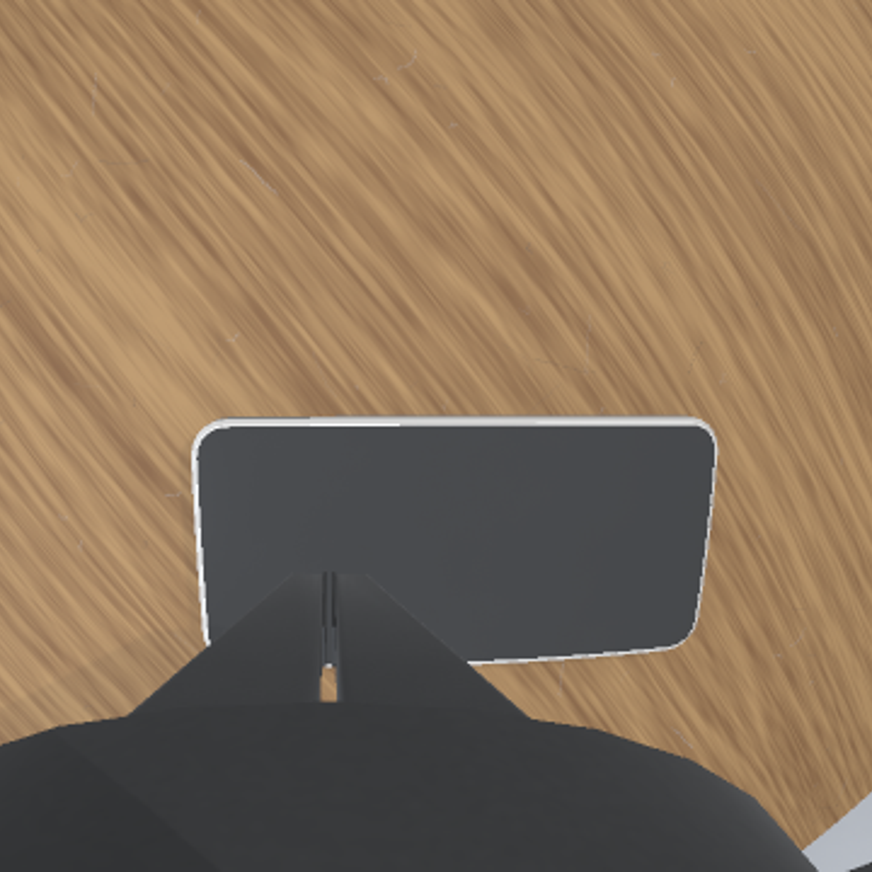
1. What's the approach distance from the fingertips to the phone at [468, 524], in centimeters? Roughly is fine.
approx. 5cm
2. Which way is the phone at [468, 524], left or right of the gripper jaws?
right
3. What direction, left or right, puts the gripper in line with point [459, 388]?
right
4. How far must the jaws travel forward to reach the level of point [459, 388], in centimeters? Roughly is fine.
approx. 6cm
